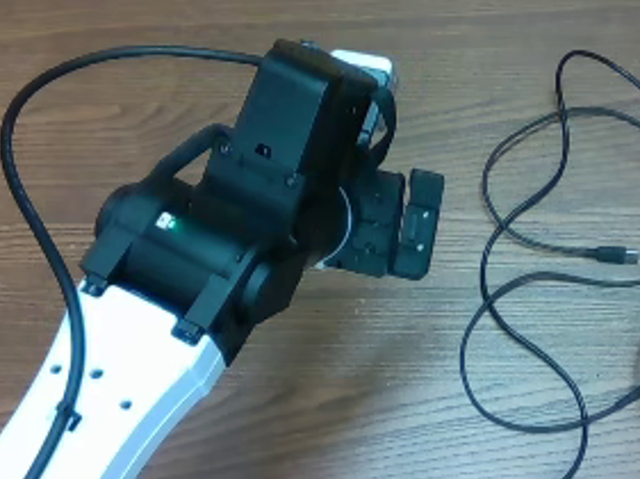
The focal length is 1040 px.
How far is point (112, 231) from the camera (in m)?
0.457
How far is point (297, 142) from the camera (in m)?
0.498
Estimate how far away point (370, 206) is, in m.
0.624
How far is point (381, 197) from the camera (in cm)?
62.2
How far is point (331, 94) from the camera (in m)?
0.504
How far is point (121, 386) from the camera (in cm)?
43.1
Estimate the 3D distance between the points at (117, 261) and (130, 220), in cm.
2.0
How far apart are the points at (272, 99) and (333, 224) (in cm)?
10.2
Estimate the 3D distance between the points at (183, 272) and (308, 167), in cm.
9.7
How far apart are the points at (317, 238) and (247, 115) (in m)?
0.084
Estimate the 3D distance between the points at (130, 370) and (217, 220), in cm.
7.6
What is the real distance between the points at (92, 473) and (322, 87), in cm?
20.0
